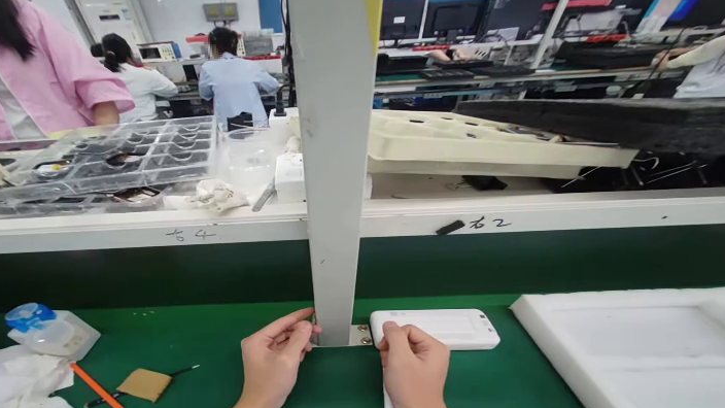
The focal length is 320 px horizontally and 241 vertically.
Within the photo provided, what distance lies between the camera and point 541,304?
437mm

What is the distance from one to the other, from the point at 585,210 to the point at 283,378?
35.2 centimetres

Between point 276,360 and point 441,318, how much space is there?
8.98 inches

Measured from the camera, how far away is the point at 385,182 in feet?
1.30

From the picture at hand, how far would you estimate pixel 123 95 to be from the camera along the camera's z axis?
985 mm

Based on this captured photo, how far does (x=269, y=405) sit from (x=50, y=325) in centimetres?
28.6

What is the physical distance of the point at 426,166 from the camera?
0.29m

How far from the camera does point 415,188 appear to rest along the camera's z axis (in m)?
0.39

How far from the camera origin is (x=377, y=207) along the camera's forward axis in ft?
1.00

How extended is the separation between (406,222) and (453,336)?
0.21 metres

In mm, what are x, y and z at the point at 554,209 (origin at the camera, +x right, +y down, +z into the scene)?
(172, 13, 339)

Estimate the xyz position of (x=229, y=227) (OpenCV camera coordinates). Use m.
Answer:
(-0.121, 0.026, 0.282)

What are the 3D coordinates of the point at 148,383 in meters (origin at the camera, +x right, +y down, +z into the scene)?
(-0.247, 0.271, 0.287)

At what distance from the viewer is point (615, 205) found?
1.151 feet

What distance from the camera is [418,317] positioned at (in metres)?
0.40

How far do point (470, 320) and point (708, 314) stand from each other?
0.30 m

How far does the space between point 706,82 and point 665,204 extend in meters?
3.37

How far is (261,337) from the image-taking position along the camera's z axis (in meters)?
0.30
